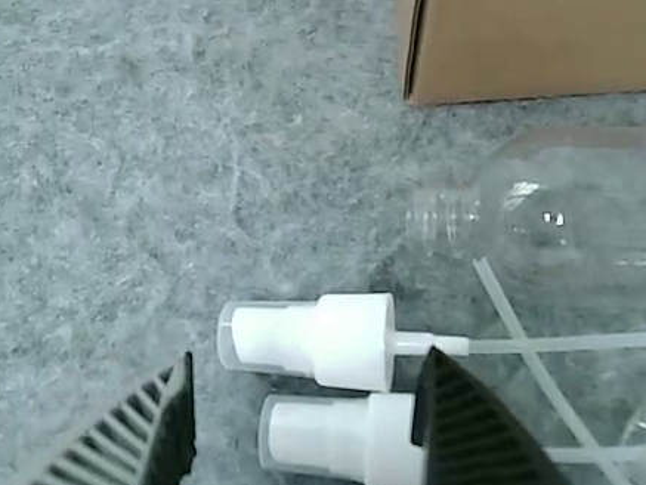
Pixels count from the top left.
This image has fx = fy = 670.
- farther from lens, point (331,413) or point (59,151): point (59,151)
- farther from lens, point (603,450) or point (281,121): point (281,121)
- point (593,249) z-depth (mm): 163
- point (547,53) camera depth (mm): 178
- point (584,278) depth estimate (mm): 162
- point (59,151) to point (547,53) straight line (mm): 142
